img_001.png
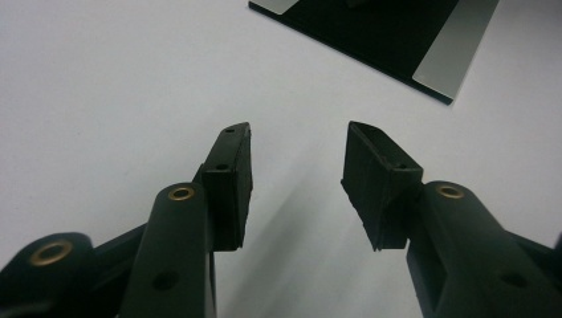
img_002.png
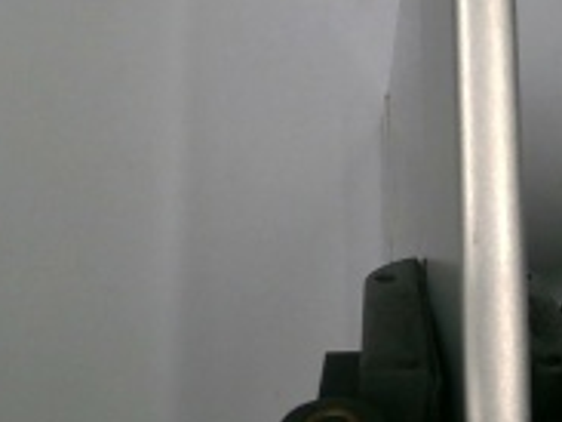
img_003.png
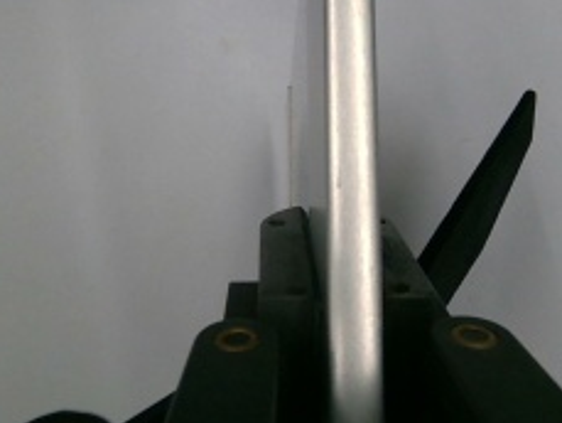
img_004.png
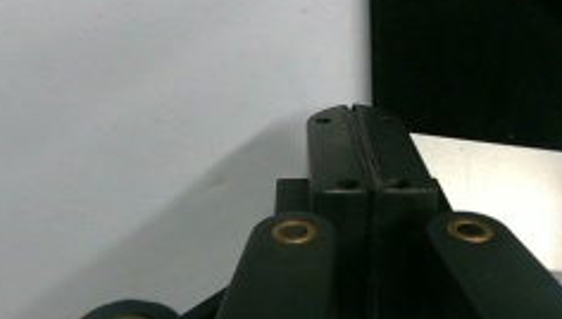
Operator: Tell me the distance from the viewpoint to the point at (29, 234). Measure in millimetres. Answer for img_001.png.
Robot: 120
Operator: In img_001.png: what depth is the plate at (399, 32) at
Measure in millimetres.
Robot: 218
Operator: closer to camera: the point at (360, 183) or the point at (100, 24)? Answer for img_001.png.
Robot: point at (360, 183)
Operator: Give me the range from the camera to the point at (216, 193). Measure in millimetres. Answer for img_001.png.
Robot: 79
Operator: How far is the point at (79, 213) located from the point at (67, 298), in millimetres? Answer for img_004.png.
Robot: 15
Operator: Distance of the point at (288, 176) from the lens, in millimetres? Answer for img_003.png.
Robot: 248
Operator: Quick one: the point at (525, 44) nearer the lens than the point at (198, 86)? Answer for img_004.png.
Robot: no
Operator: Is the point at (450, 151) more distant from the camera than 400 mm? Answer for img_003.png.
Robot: no
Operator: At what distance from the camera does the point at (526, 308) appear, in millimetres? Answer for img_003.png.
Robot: 242
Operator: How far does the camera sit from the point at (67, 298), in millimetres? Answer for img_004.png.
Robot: 91
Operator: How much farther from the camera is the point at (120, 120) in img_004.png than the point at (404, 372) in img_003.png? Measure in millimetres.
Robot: 28
